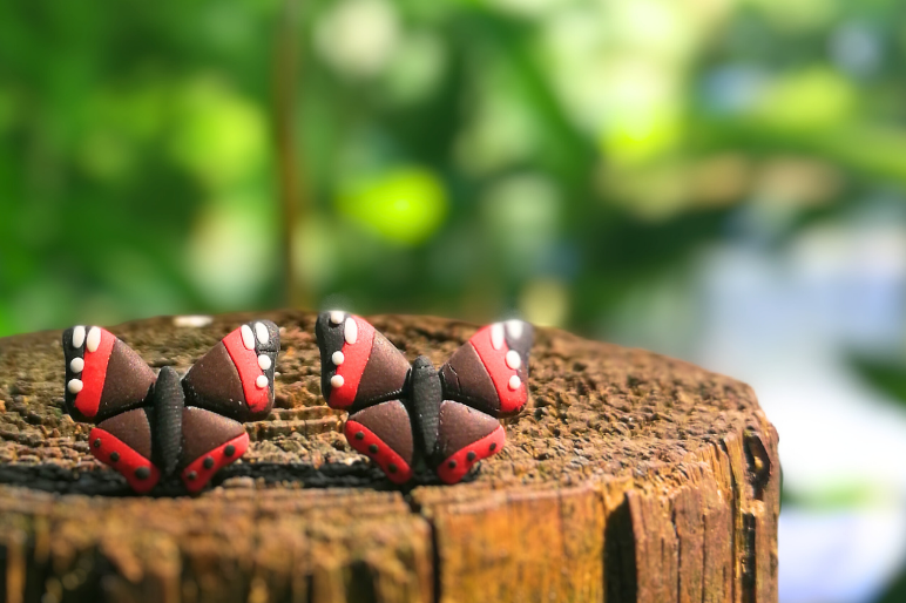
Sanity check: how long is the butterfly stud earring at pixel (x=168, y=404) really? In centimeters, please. 1.5 cm
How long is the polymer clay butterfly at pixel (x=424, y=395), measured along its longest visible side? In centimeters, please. 1.5 cm
